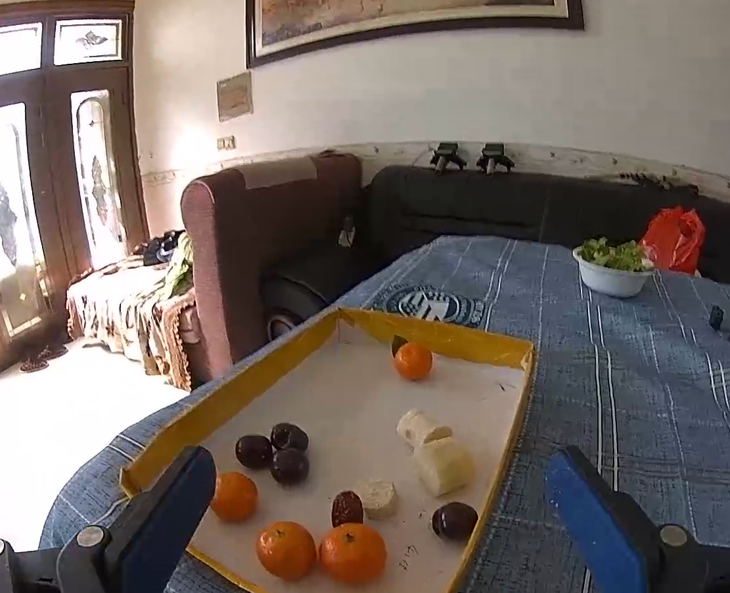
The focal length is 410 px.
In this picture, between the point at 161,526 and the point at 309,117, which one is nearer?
the point at 161,526

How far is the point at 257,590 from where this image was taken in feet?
0.509

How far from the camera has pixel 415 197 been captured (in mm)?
1740

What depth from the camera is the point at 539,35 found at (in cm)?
145.1

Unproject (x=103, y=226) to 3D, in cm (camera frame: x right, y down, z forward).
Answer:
(-208.2, -59.9, 271.1)

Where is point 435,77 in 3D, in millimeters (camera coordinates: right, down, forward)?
(331, -1077, 1750)

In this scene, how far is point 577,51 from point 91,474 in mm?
2066

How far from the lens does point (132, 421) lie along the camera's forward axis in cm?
149.3

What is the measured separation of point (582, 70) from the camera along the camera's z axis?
1.419 metres

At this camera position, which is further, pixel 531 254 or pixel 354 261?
pixel 354 261

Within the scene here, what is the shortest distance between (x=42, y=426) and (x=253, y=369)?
189.5cm

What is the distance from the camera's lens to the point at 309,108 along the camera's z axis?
2.125m

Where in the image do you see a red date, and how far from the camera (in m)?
(346, 507), 0.222 m

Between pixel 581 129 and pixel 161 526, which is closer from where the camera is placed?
pixel 161 526

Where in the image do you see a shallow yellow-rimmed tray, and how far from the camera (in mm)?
(460, 344), 417 mm

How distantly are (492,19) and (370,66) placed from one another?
677 mm

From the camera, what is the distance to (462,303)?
1.815 ft

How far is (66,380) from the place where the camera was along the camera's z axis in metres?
1.802
